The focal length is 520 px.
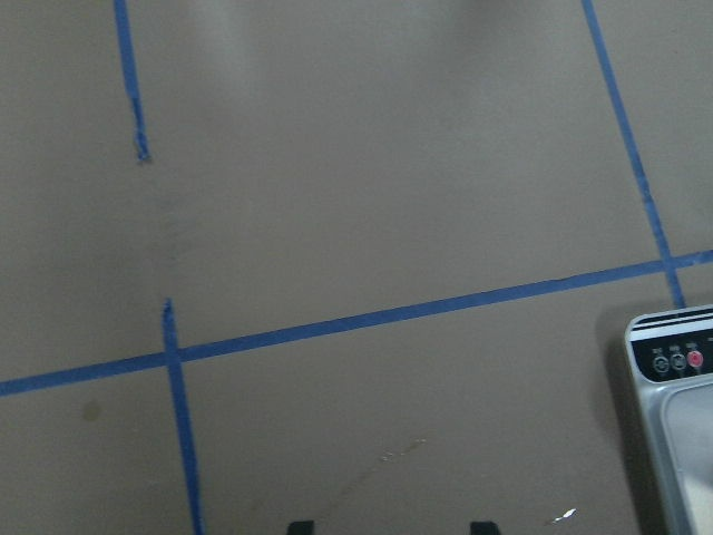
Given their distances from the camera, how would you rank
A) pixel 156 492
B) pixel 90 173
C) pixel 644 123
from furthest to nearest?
pixel 644 123 > pixel 90 173 > pixel 156 492

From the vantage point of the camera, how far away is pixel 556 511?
382mm

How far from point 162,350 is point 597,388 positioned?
0.329m

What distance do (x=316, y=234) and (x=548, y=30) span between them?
0.275 metres

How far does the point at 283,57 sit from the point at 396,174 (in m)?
0.131

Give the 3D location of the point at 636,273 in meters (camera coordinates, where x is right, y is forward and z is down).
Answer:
(0.228, 0.423, 0.002)

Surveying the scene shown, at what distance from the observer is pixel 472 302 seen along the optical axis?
40.2 cm

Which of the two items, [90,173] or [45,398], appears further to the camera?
[90,173]

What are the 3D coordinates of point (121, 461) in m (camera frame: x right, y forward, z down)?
(-0.161, 0.354, 0.131)

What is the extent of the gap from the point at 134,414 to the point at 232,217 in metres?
0.155

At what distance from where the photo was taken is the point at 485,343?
398mm

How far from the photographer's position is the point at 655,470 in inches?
14.87

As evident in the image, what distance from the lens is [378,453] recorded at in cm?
37.5

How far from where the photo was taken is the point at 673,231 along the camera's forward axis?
0.433 meters

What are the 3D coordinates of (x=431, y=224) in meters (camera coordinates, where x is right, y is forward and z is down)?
(0.059, 0.409, -0.036)

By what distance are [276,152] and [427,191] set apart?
122 millimetres

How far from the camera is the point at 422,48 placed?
43.4cm

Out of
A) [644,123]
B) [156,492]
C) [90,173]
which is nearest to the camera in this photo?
[156,492]

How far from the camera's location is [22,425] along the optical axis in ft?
1.148

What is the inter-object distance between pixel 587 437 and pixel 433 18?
362mm

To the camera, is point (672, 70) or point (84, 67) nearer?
point (84, 67)

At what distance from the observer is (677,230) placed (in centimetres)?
43.4

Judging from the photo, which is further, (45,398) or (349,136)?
(349,136)
